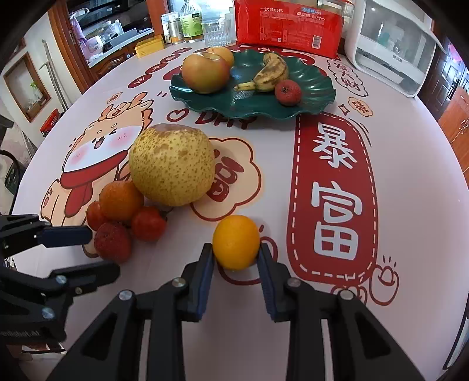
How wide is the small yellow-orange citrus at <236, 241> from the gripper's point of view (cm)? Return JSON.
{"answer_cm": 3.1}
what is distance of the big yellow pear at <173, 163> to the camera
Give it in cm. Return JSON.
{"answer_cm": 10.3}
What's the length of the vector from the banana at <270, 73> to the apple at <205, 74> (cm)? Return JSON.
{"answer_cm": 8.4}
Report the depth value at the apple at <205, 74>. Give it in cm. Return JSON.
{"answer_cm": 17.7}
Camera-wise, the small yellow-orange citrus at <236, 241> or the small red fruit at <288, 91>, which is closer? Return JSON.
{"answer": "small yellow-orange citrus"}
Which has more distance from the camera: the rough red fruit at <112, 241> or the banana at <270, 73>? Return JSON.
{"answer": "banana"}
